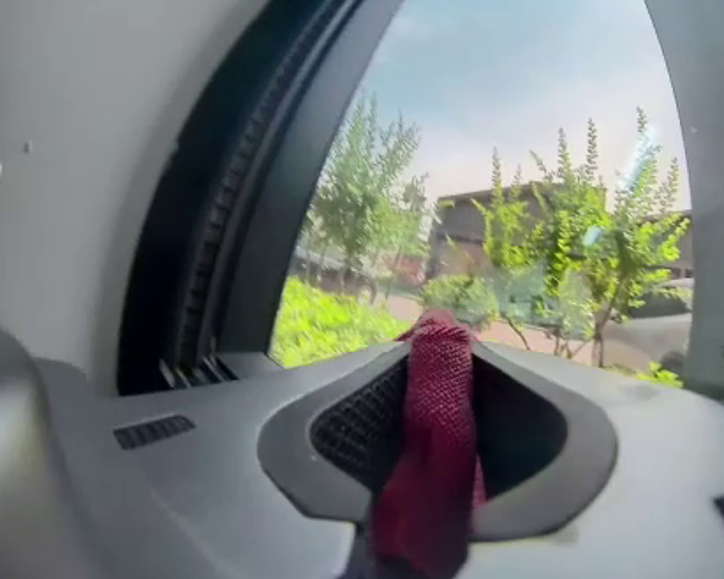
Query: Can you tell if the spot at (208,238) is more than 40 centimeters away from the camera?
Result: Nope.
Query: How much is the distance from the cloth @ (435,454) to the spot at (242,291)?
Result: Approx. 20.0 centimeters.
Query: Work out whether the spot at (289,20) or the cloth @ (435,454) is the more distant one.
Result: The spot at (289,20).
